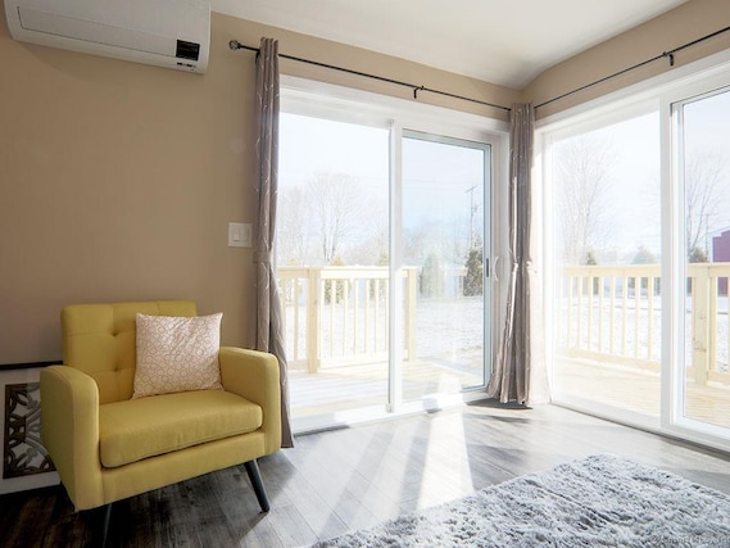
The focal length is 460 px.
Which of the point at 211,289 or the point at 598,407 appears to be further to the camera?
the point at 598,407

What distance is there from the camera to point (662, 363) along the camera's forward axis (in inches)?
112

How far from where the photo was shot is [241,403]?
1897 mm

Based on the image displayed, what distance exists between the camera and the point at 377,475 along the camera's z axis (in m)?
2.22

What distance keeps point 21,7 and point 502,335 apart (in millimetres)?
3414

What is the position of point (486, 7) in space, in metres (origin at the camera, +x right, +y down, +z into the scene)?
(0.72, -1.59, 2.72)

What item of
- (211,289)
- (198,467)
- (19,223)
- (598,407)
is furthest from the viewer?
(598,407)

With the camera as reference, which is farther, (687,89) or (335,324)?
(335,324)

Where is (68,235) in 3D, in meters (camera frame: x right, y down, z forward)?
(-1.46, -0.19, 2.23)

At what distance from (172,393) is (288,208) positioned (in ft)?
4.73

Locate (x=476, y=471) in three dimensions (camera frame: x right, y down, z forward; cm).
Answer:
(55, 97, 225)

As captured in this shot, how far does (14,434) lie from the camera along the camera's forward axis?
2.09 m

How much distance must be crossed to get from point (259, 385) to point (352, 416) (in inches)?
48.8

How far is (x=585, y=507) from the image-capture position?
6.11 ft

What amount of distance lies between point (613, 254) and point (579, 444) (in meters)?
1.38

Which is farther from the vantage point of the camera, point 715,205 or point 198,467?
point 715,205

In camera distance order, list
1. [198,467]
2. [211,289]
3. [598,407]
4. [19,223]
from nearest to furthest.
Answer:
[198,467], [19,223], [211,289], [598,407]

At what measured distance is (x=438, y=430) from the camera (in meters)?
2.87

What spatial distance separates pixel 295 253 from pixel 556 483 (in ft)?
6.65

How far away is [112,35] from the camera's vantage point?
7.06 ft

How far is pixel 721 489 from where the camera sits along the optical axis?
6.83 ft

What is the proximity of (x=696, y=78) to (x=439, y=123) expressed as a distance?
1.56 m

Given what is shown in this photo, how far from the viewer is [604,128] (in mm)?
3294
